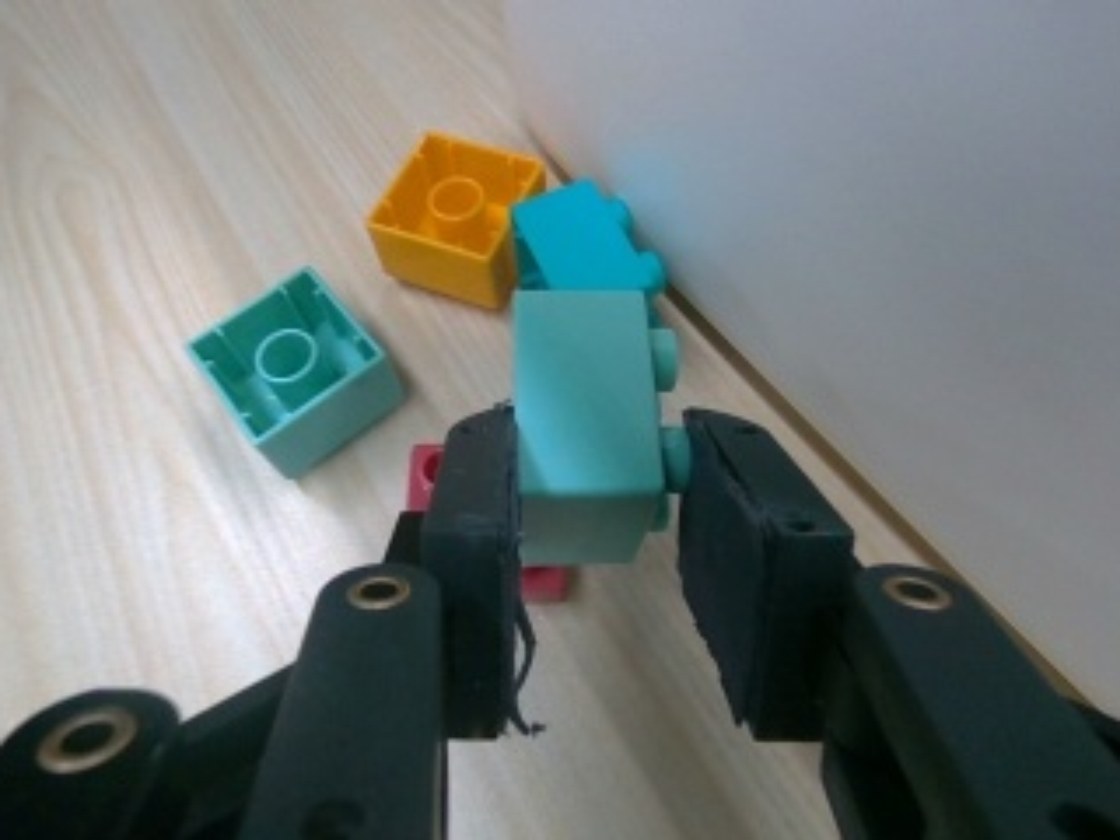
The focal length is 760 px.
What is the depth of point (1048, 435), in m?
0.099
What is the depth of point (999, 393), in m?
0.102
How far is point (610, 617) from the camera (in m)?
0.150
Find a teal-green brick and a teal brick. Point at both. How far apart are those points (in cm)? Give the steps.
Teal-green brick: pixel (593, 362), depth ≈ 9.2 cm
Teal brick: pixel (295, 365), depth ≈ 16.7 cm
Gap across the image ≈ 6.0 cm
Depth gap = 16.7 - 9.2 = 7.5 cm
Total distance = √(gap across the image² + depth gap²) = √(6.0² + 7.5²) = 9.6 cm
